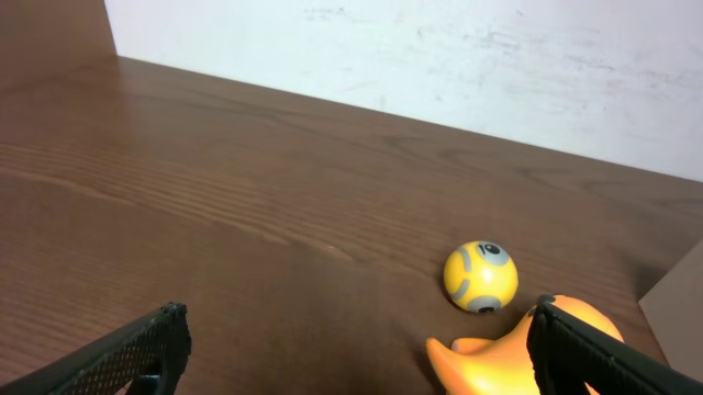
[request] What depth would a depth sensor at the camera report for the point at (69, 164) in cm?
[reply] 39.1 cm
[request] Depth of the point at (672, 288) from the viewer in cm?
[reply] 29.2 cm
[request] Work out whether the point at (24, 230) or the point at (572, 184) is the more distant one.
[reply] the point at (572, 184)
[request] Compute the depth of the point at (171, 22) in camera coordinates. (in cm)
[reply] 61.2 cm
